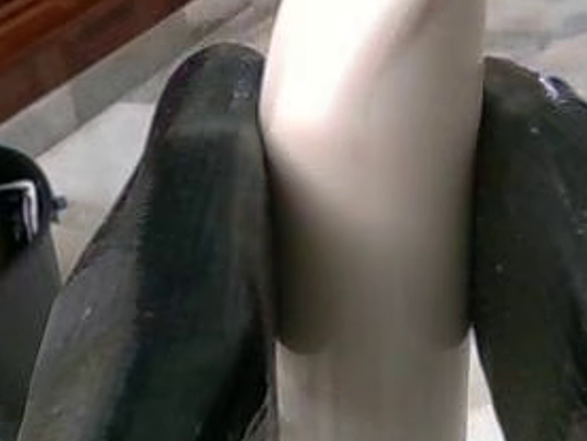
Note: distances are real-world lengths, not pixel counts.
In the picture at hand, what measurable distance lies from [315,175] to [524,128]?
18mm

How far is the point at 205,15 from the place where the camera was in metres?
1.547

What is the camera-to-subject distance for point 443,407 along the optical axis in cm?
9.6

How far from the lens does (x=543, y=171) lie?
0.227 feet

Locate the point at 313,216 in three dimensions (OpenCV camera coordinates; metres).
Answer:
(0.002, -0.001, 0.077)

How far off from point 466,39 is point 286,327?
3.5 cm

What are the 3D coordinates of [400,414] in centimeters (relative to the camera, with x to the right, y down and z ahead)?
(1.1, 2.0, 9.2)

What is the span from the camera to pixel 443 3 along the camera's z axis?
65mm

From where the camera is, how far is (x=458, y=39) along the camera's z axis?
0.068 m

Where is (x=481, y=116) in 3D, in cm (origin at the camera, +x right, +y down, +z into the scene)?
(1.7, -1.0, 7.8)

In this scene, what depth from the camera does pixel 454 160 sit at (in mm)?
75

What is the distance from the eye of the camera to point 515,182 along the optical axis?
0.071m

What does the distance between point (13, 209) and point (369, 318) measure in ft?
2.976

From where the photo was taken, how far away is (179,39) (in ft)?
4.981

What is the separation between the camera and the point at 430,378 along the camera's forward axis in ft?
0.298
